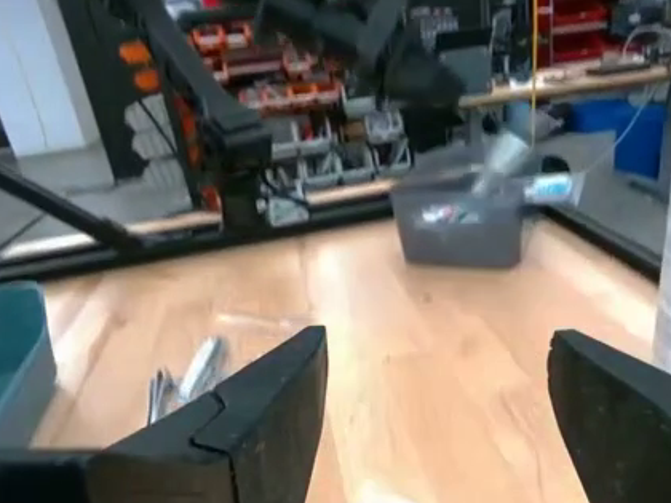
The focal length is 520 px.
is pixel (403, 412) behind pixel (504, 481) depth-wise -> yes
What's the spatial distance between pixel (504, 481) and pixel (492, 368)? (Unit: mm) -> 104
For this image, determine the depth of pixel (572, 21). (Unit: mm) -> 3968
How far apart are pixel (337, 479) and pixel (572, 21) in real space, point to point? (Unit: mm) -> 4580
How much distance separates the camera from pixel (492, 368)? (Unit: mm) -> 368
